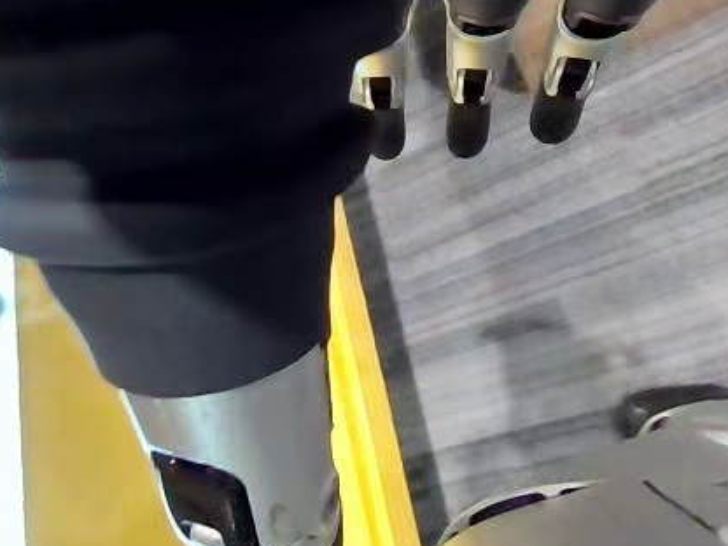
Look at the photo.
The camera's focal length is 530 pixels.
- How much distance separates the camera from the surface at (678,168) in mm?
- about 531 millimeters
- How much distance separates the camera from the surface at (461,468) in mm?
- about 595 millimeters
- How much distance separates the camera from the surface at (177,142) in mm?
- about 52 millimeters
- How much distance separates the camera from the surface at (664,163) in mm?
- about 539 millimeters
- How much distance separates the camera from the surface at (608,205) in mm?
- about 560 millimeters
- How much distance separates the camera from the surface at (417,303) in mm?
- about 656 millimeters
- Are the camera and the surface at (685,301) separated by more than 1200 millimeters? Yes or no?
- no
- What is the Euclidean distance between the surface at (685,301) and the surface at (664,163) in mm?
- about 147 millimeters
